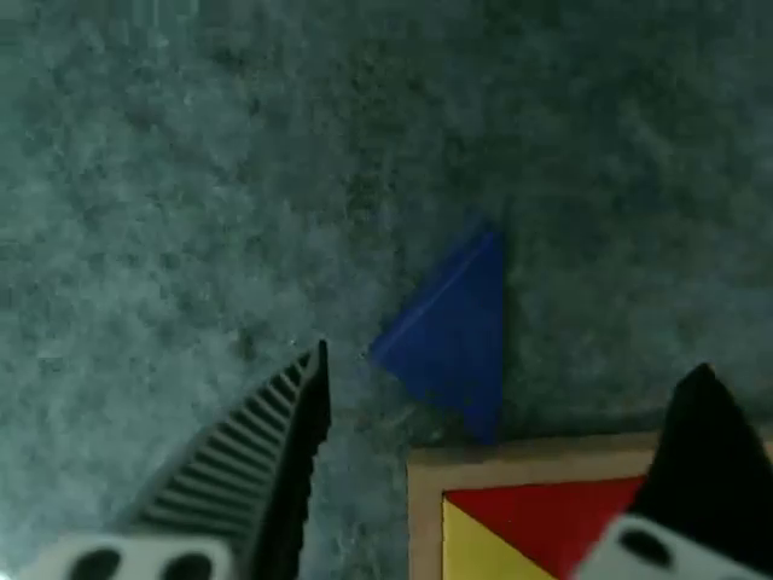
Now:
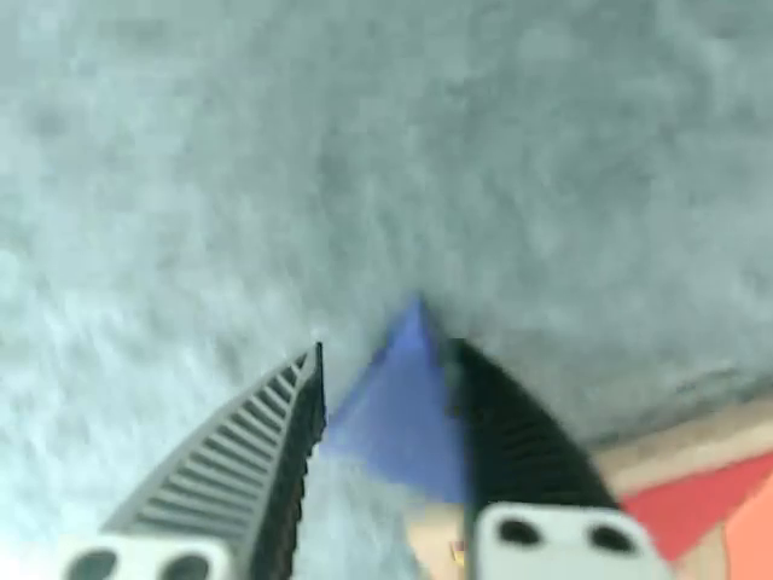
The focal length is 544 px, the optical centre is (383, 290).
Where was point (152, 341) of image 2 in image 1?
[179, 326]
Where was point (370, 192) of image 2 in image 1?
[386, 217]
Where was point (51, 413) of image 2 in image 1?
[72, 385]
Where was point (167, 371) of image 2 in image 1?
[187, 355]
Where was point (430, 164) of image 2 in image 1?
[438, 200]
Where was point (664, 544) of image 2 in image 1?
hidden
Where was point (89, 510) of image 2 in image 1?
[86, 485]
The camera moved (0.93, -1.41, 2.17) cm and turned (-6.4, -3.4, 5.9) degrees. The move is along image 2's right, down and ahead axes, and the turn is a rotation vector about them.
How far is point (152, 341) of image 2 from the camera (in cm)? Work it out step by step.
In image 1: (179, 326)
Lens distortion: small
Corrected for the turn = (179, 326) rotated by (6.4, 3.4, -5.9) degrees = (217, 284)
Shift in x = 217 - 152 = 65 px
Pixels from centre = 217 - 383 = -166 px
Depth = (focal length * move right - pixels from centre * move ahead) / shift = (544 * 0.93 - (-166) * 2.17) / 65 = (505.92 - (-360.22)) / 65 = 866.14 / 65 = 13.3 cm
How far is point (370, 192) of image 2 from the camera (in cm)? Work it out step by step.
In image 1: (386, 217)
Lens distortion: small
Corrected for the turn = (386, 217) rotated by (6.4, 3.4, -5.9) degrees = (408, 152)
Shift in y = 152 - 192 = -40 px
Pixels from centre = 152 - 290 = -138 px
Depth = (focal length * move down - pixels from centre * move ahead) / shift = (544 * (-1.41) - (-138) * 2.17) / (-40) = (-767.04 - (-299.46)) / (-40) = -467.58 / (-40) = 11.7 cm
